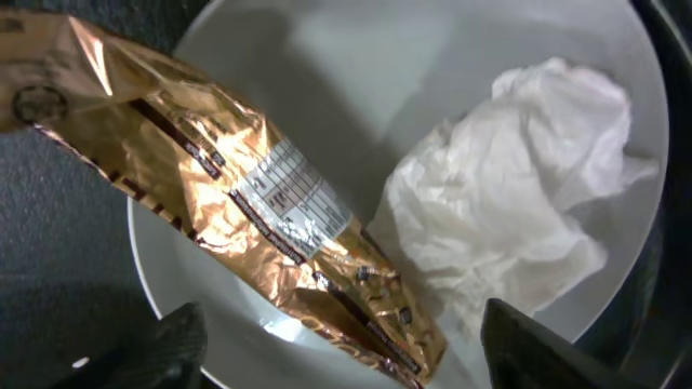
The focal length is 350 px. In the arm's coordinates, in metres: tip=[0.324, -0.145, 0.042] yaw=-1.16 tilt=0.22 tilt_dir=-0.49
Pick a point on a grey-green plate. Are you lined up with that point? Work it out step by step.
Grey-green plate: pixel (357, 65)
Spot straight below the gripper: (322, 238)
Error right in the picture ~ 0.013 m
Error up in the picture ~ 0.066 m
Picture right, in the arm's axes = (cos(yaw), sin(yaw)) = (cos(-1.16), sin(-1.16)) = (0.399, -0.917)
Picture up, in the arm's axes = (-sin(yaw), cos(yaw)) = (0.917, 0.399)
Move = error right * picture right + error up * picture up = 0.013 * (0.399, -0.917) + 0.066 * (0.917, 0.399) = (0.066, 0.014) m
Goal = tip + move = (0.324, -0.145) + (0.066, 0.014) = (0.390, -0.131) m
Distance to move = sqrt(0.066**2 + 0.014**2) = 0.067 m
Lined up (within 0.02 m)? 0.067 >= 0.02, so no
